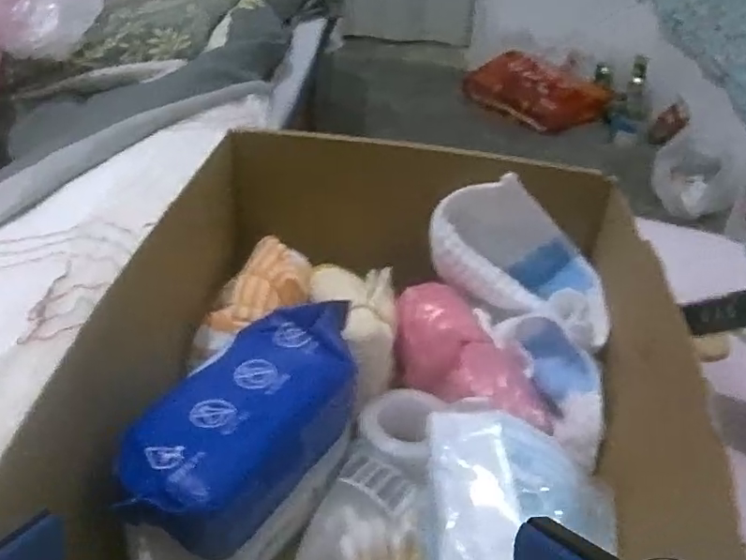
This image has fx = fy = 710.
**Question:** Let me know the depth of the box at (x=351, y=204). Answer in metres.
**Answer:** It's 0.383 m away.

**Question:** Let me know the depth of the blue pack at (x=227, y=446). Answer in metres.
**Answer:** It's 0.238 m away.

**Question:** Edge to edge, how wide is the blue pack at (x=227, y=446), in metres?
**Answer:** 0.056 m, roughly.

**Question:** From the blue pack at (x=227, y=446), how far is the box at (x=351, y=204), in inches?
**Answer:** Best guess: 7.6 in.

